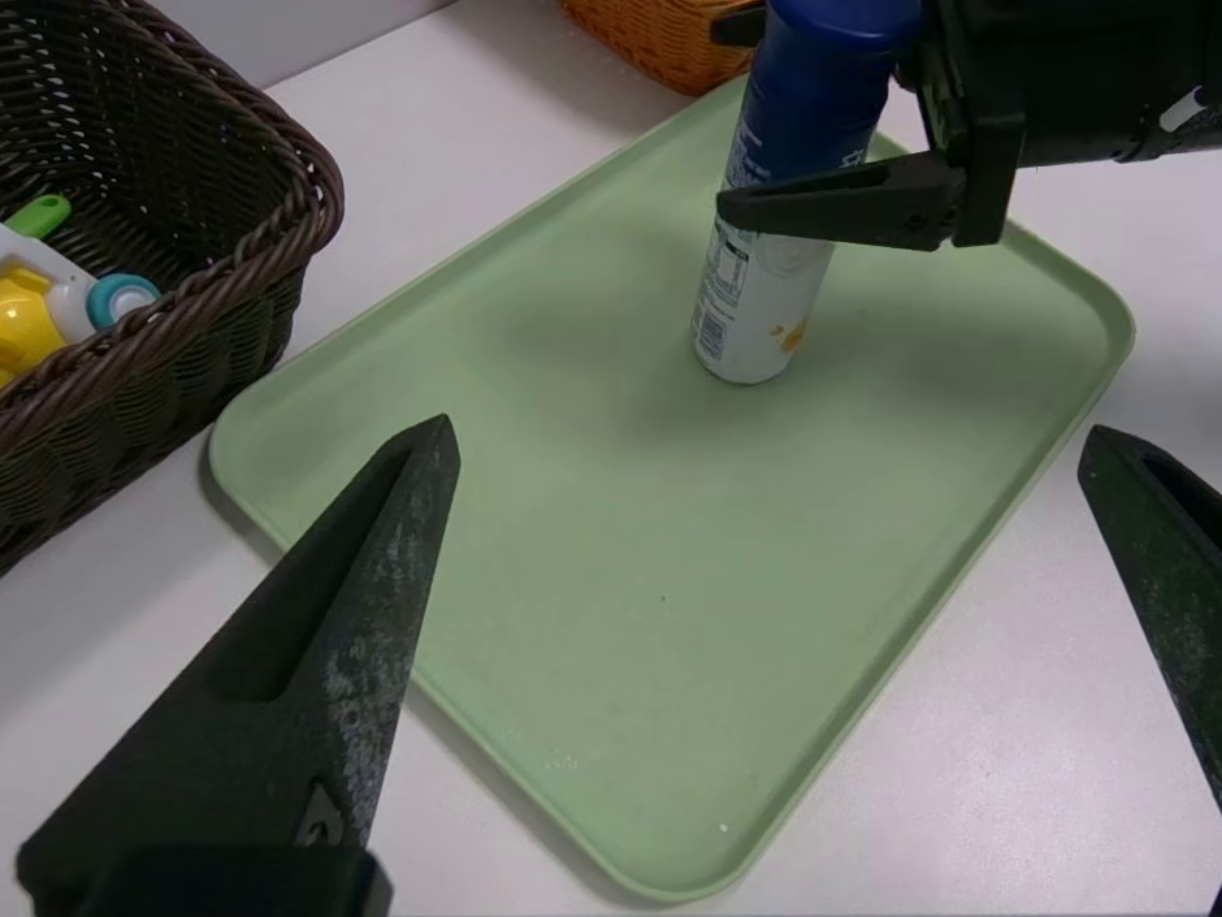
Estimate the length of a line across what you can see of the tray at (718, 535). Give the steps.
Physical span ≈ 27.2 cm
Edge pixels: (500, 227), (915, 638)
Apparent span = sqrt((915 - 500)^2 + (638 - 227)^2) = 584 px
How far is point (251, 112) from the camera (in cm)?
29.5
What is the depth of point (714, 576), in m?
0.34
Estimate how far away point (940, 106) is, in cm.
26.5
